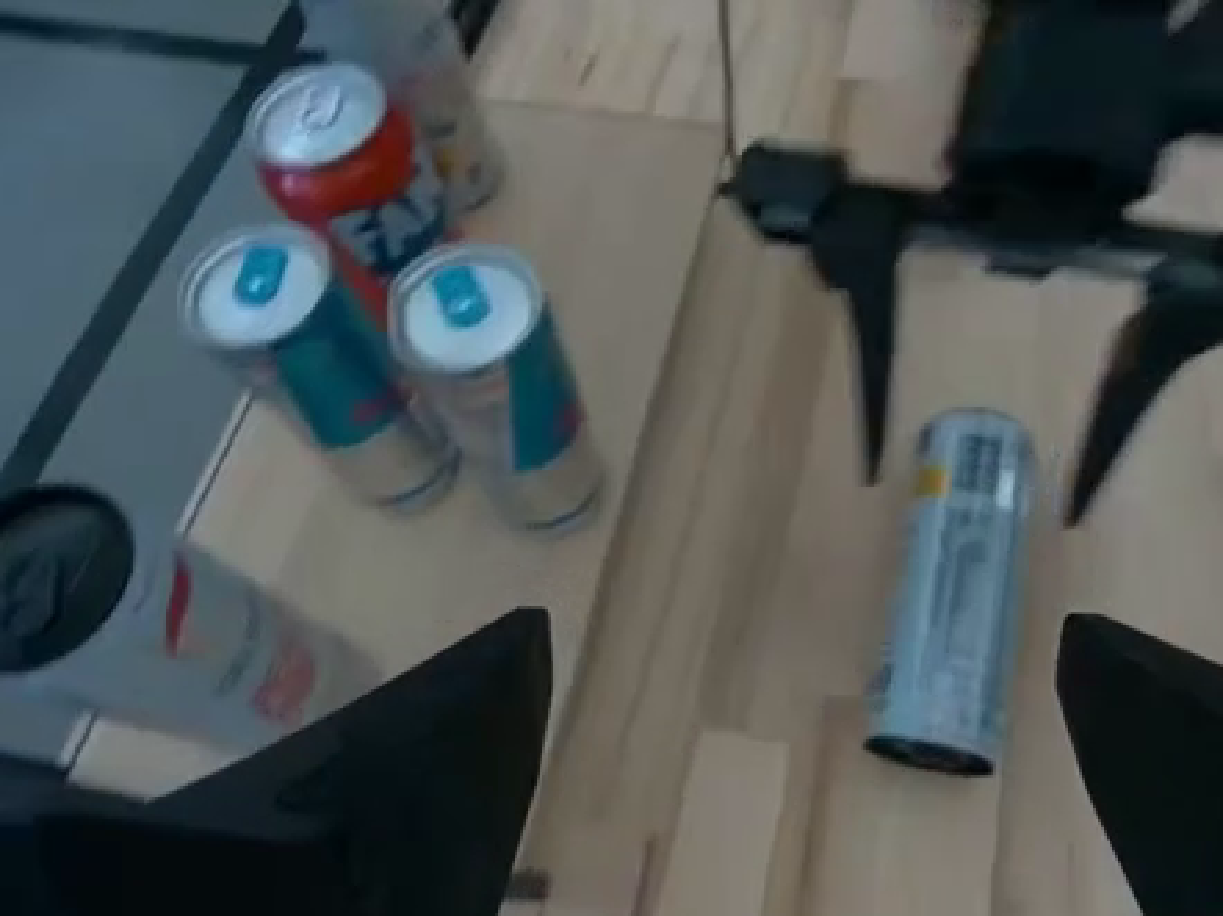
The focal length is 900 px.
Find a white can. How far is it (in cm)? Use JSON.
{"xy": [81, 607], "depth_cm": 23.1}
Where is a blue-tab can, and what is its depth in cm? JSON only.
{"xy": [278, 319], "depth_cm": 29.2}
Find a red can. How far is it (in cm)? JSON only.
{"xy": [344, 167], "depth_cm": 34.3}
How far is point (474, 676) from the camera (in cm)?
8.2
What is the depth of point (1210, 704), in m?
0.08
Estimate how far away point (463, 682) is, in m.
0.08
